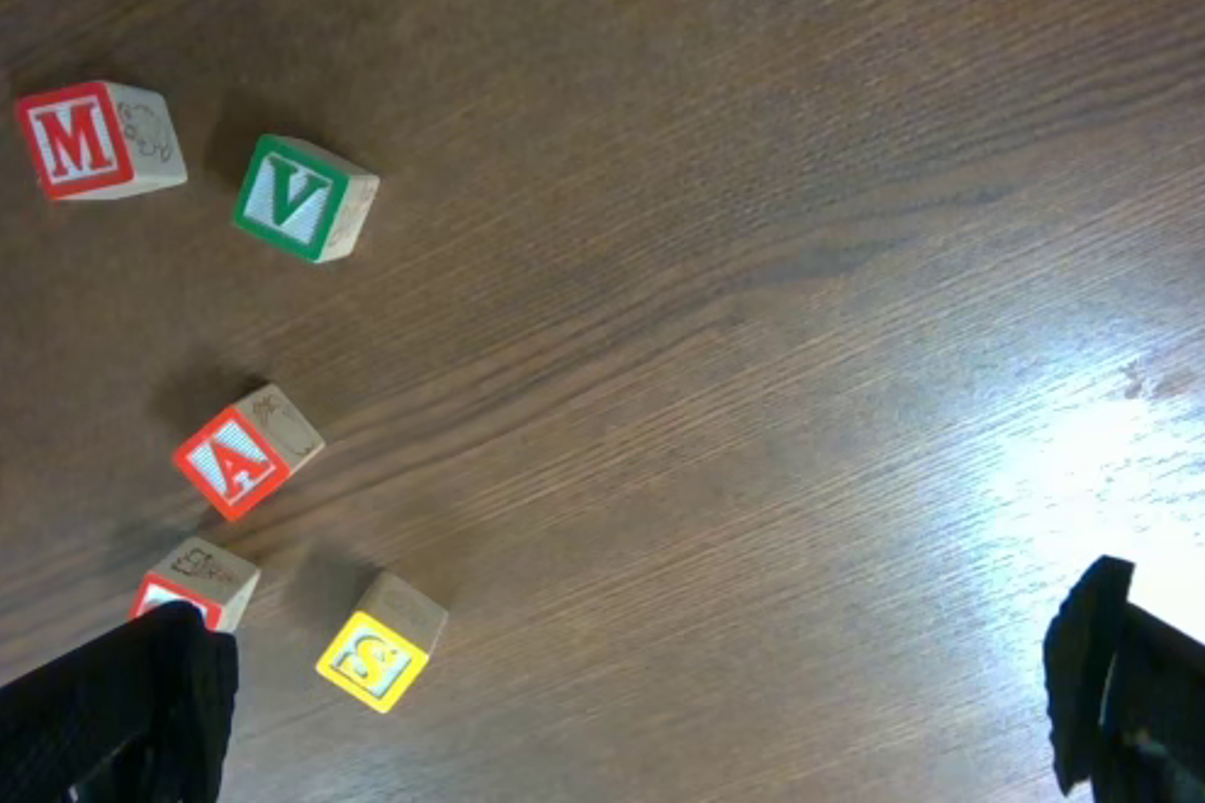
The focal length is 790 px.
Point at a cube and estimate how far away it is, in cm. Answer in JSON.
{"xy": [101, 122], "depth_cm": 23.6}
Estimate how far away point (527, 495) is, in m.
0.291
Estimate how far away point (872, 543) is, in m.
0.291
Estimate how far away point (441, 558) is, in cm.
29.8
